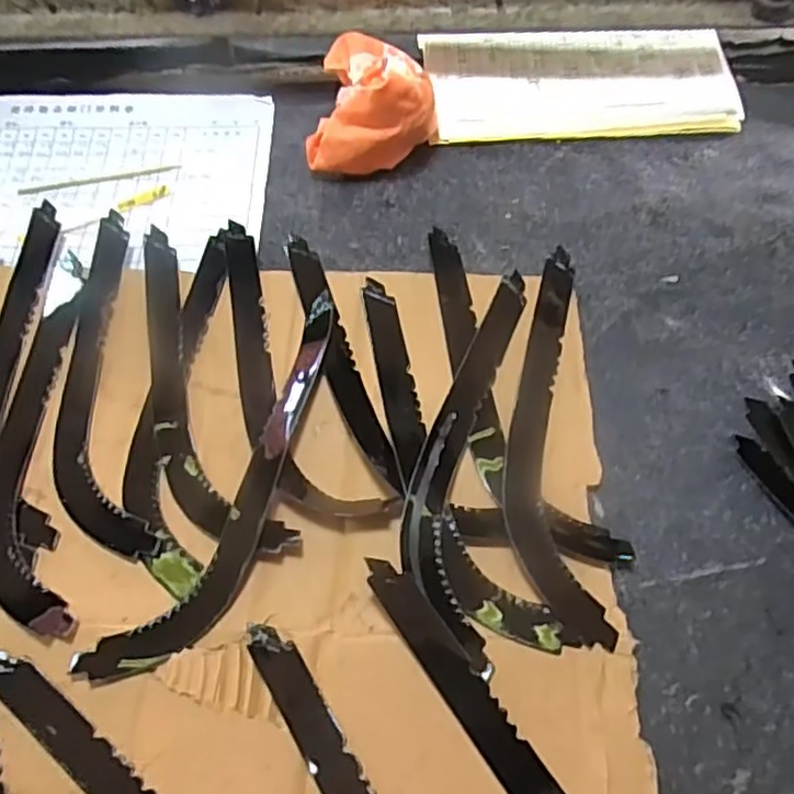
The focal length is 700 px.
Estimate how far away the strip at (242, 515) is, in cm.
34.6
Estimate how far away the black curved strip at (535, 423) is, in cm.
35.4
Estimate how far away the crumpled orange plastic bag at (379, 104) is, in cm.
44.9
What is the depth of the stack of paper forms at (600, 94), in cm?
48.7
